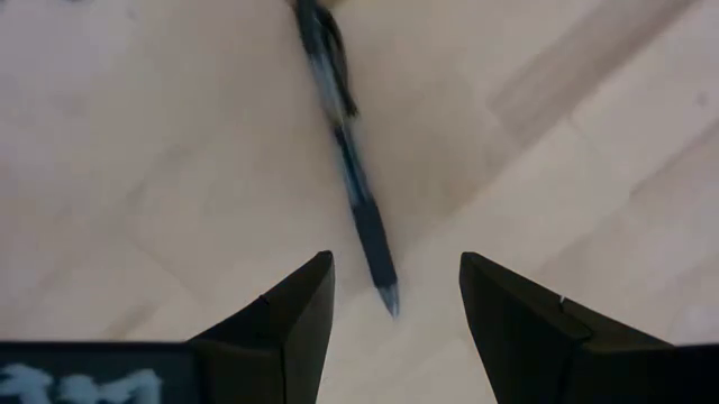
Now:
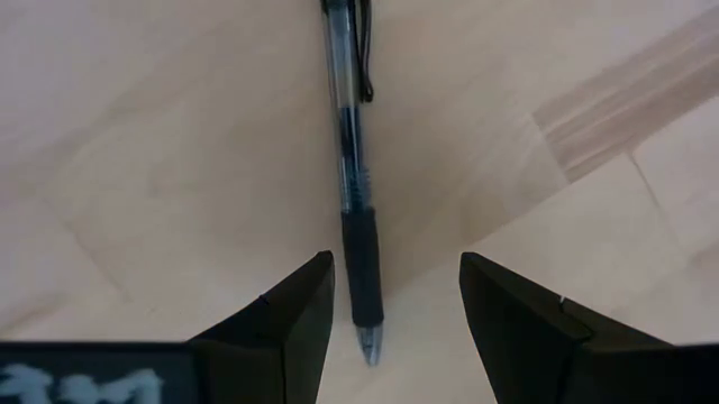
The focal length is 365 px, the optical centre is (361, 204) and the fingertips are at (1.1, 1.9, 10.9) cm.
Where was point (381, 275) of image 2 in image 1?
[390, 246]
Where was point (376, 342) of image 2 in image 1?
[395, 298]
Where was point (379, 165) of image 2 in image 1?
[373, 161]
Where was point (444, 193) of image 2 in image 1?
[427, 173]
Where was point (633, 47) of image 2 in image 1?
[557, 33]
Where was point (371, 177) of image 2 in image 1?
[367, 175]
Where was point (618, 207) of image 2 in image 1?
[567, 163]
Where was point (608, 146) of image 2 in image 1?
[550, 118]
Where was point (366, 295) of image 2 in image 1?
[381, 262]
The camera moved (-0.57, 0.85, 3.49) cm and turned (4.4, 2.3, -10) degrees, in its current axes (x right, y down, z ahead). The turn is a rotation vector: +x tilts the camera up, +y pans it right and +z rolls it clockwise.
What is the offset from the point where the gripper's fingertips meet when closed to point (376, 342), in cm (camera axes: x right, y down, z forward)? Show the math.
In image 1: (395, 298)
Lens distortion: small
With the camera's turn undone = (395, 298) rotated by (-4.4, -2.3, 10) degrees = (361, 332)
Shift in x = 361 − 376 = -15 px
Pixels from centre = 361 − 361 = 0 px
Depth = (focal length × move right − pixels from centre × move ahead) / shift = (365 × (-0.57) − 0 × 3.49) / (-15) = (-208.05 − 0) / (-15) = -208.05 / (-15) = 13.9 cm
Right of the camera = (x − centre x) × depth / focal length = (376 − 361) × 13.9 / 365 = 0.6 cm
Down from the camera = (y − centre y) × depth / focal length = (342 − 204) × 13.9 / 365 = 5.3 cm
Offset = (right, down, depth) − fingertips = (0.6, 5.3, 13.9) − (1.1, 1.9, 10.9) = (-0.5, 3.4, 3.0) cm
Would the fingertips close on that exact spot? no
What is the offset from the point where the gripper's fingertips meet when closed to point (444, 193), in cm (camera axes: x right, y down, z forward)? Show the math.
In image 1: (427, 173)
Lens distortion: small
With the camera's turn undone = (427, 173) rotated by (-4.4, -2.3, 10) degrees = (414, 212)
Shift in x = 414 − 444 = -30 px
Pixels from centre = 414 − 361 = 53 px
Depth = (focal length × move right − pixels from centre × move ahead) / shift = (365 × (-0.57) − 53 × 3.49) / (-30) = (-208.05 − 184.97) / (-30) = -393.02 / (-30) = 13.1 cm
Right of the camera = (x − centre x) × depth / focal length = (444 − 361) × 13.1 / 365 = 3.0 cm
Down from the camera = (y − centre y) × depth / focal length = (193 − 204) × 13.1 / 365 = -0.4 cm
Offset = (right, down, depth) − fingertips = (3.0, -0.4, 13.1) − (1.1, 1.9, 10.9) = (1.9, -2.3, 2.2) cm
Would the fingertips close on that exact spot? no
